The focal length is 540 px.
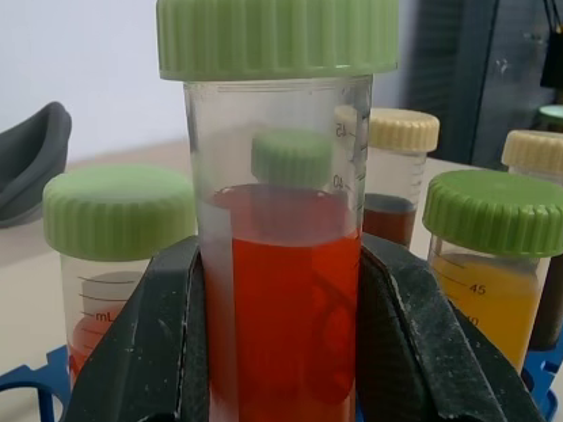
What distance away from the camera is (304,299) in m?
0.076

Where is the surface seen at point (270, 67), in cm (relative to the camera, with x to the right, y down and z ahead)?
(-0.1, -1.7, 6.6)

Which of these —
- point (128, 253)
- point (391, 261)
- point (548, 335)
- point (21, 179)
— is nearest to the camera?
point (391, 261)

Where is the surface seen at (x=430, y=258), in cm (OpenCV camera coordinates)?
(4.1, 1.3, 15.5)

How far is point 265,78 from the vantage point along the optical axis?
0.067 metres

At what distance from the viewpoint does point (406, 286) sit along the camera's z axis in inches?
2.95

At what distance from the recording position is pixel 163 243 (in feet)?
0.385

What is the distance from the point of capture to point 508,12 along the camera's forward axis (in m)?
1.041

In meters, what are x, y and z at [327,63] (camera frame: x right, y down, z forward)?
(0.005, -0.018, 0.066)

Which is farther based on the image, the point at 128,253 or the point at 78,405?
the point at 128,253

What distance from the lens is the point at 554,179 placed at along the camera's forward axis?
0.196 metres

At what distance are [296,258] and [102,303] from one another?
0.220ft

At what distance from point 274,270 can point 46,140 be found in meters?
0.378

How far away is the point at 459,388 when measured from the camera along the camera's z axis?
61 mm

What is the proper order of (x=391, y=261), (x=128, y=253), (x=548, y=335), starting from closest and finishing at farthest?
(x=391, y=261)
(x=128, y=253)
(x=548, y=335)

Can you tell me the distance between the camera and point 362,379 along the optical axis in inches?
3.29

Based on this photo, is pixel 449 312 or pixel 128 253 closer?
pixel 449 312

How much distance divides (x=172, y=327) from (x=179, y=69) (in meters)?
0.034

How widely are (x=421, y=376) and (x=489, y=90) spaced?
1.091m

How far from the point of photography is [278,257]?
0.245 ft

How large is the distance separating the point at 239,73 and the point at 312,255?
0.026 metres

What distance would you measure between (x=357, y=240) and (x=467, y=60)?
1056 millimetres

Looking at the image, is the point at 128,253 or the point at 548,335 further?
the point at 548,335
